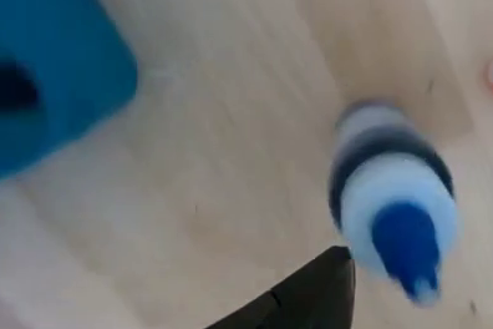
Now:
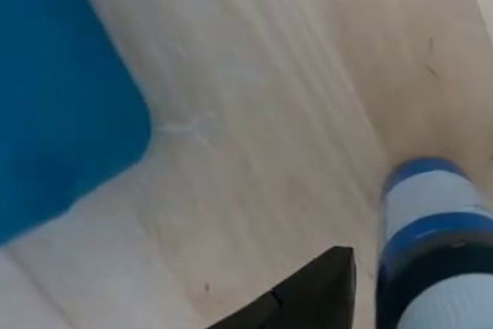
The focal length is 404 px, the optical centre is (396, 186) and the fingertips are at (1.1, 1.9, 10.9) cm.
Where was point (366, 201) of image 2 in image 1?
[327, 130]
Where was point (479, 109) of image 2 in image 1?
[417, 51]
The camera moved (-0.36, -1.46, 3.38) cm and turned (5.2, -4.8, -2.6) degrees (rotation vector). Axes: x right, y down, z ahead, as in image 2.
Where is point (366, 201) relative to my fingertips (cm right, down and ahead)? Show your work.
Same point in image 1: (327, 130)
Lens distortion: small
With the camera's turn undone = (327, 130) rotated by (-5.2, 4.8, 2.6) degrees = (364, 165)
Disparity in y = 165 - 201 = -36 px
Pixels from centre = 165 - 186 = -21 px
Depth = (focal length * move down - pixels from centre * move ahead) / disparity = (404 * (-1.46) - (-21) * 3.38) / (-36) = (-589.84 - (-70.98)) / (-36) = -518.86 / (-36) = 14.4 cm
Right of the camera = (x - centre x) * depth / focal length = (366 - 396) * 14.4 / 404 = -1.1 cm
Down from the camera = (y - centre y) * depth / focal length = (201 - 186) * 14.4 / 404 = 0.5 cm
From the fingertips = (right, down, depth) - fingertips = (-1.1, 0.5, 14.4) - (1.1, 1.9, 10.9) = (-2.2, -1.4, 3.5) cm
Between the fingers? no
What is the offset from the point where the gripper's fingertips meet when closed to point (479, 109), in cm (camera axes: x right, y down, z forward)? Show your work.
Same point in image 1: (417, 51)
Lens distortion: small
With the camera's turn undone = (417, 51) rotated by (-5.2, 4.8, 2.6) degrees = (455, 92)
Disparity in x = 455 - 479 = -24 px
Pixels from centre = 455 - 396 = 59 px
Depth = (focal length * move right - pixels from centre * move ahead) / disparity = (404 * (-0.36) - 59 * 3.38) / (-24) = (-145.44 - 199.42) / (-24) = -344.86 / (-24) = 14.4 cm
Right of the camera = (x - centre x) * depth / focal length = (479 - 396) * 14.4 / 404 = 3.0 cm
Down from the camera = (y - centre y) * depth / focal length = (109 - 186) * 14.4 / 404 = -2.7 cm
From the fingertips = (right, down, depth) - fingertips = (3.0, -2.7, 14.4) - (1.1, 1.9, 10.9) = (1.9, -4.6, 3.5) cm
Between the fingers? no
